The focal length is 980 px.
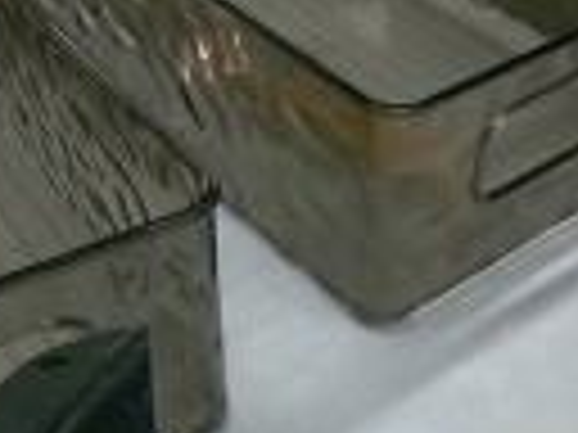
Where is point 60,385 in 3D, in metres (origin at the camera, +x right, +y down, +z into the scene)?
(-0.019, 0.015, 0.087)

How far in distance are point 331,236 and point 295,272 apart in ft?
0.096

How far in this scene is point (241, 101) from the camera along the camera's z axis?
0.290 metres

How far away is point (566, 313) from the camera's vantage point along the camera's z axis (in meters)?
0.287

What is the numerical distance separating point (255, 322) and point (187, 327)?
63mm

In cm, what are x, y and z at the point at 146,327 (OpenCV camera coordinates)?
(-3.0, 2.5, 22.1)

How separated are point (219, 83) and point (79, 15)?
0.087 m

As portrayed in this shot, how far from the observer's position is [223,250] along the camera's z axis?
0.314 metres

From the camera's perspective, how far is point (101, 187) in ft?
0.936

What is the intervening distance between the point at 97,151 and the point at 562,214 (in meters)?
0.146

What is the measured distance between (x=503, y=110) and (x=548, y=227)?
68 mm

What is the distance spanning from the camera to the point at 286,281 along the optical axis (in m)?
0.302

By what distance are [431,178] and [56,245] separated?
0.121m

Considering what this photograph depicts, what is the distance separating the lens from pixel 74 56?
0.265 meters

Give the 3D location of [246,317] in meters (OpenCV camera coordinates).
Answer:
(-0.011, 0.030, 0.290)

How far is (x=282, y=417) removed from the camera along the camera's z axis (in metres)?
0.261

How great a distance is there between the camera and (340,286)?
288 millimetres

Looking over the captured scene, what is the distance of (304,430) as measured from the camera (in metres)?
0.257
